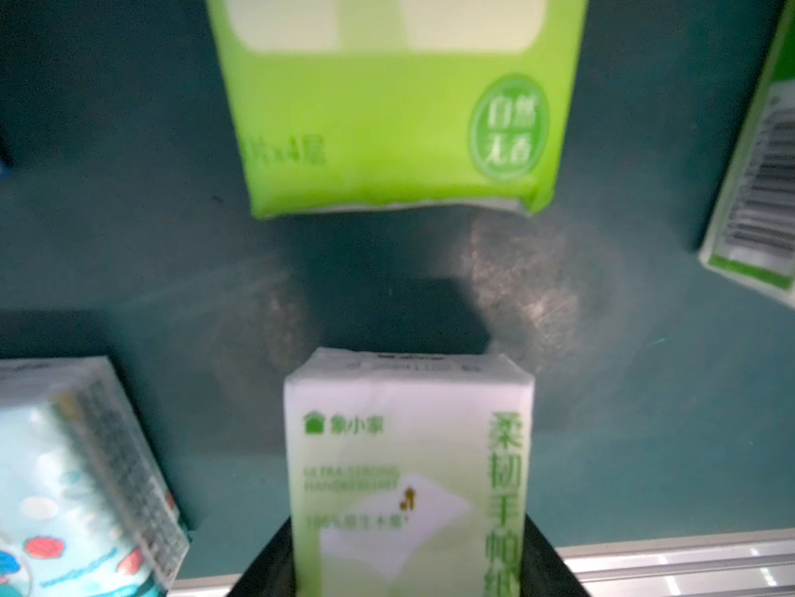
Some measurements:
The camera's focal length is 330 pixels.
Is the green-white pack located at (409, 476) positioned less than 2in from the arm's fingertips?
Yep
